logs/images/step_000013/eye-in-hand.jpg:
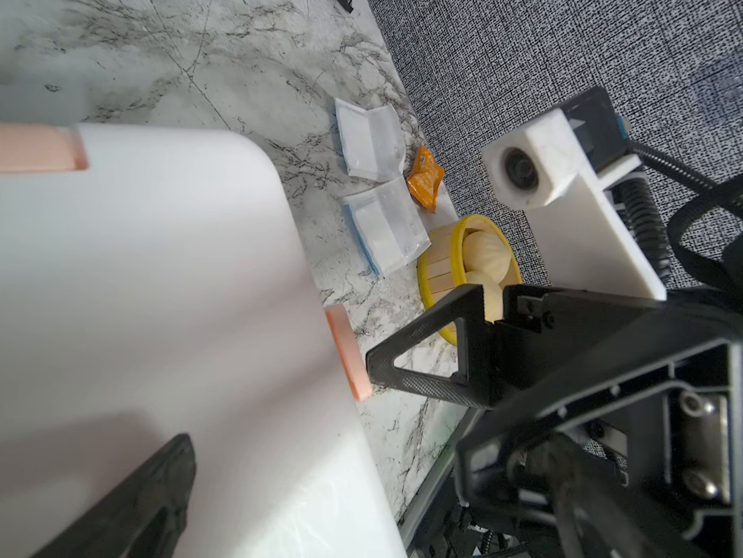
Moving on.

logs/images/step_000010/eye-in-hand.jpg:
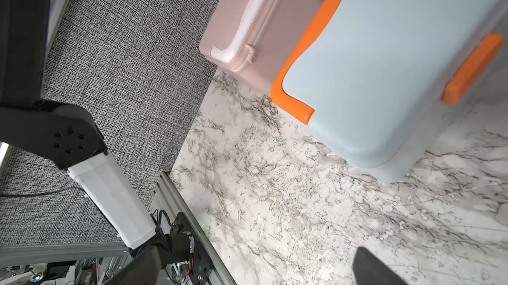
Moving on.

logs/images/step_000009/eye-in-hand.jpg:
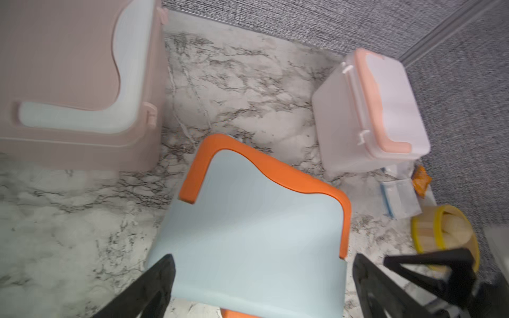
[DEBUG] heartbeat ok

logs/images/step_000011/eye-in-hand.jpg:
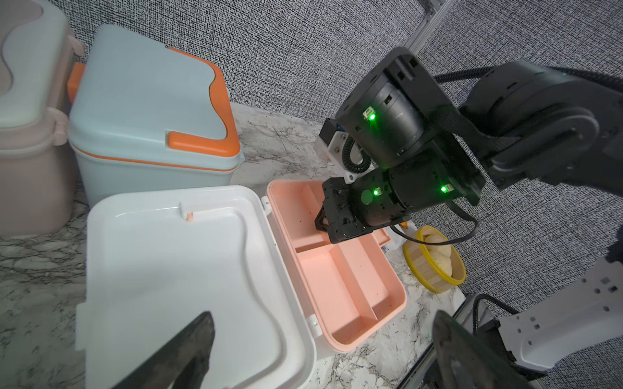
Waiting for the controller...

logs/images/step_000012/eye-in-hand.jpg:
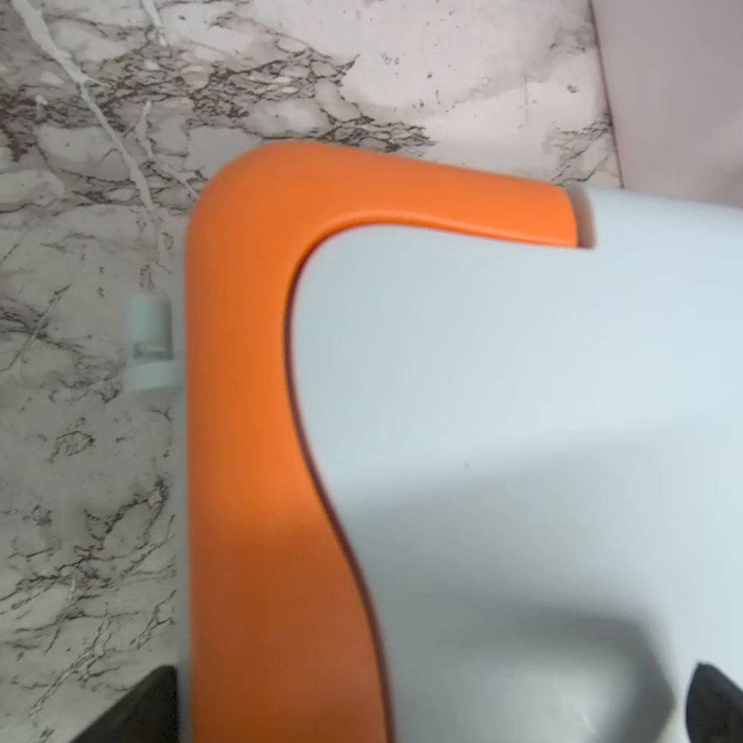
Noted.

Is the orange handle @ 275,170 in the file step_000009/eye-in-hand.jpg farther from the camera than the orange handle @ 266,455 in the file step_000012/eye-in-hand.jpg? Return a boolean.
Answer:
true
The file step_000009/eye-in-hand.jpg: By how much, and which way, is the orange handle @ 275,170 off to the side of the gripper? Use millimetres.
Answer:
right: 19mm
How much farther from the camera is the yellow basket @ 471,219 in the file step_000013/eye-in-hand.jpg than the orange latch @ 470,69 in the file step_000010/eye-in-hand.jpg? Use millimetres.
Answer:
310mm
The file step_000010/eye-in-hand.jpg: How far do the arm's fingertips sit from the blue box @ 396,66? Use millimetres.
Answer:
~185mm
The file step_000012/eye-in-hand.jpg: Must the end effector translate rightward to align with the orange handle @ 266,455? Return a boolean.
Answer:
false
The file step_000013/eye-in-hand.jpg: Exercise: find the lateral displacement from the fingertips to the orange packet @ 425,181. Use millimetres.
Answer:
right: 93mm
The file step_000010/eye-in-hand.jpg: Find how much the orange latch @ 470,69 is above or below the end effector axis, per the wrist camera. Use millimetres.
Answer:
up: 69mm
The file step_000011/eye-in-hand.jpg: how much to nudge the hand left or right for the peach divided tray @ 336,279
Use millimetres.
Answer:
right: 27mm
